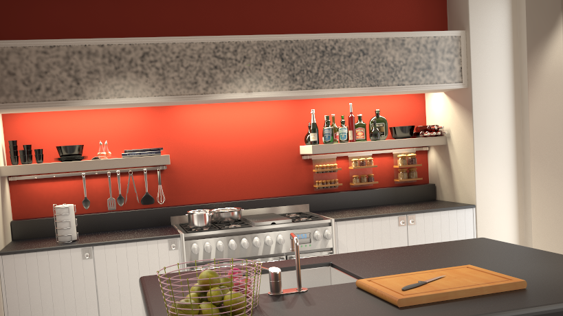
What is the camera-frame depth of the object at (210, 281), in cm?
210.2
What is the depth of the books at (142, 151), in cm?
537.6
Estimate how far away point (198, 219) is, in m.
5.01
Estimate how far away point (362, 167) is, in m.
5.95
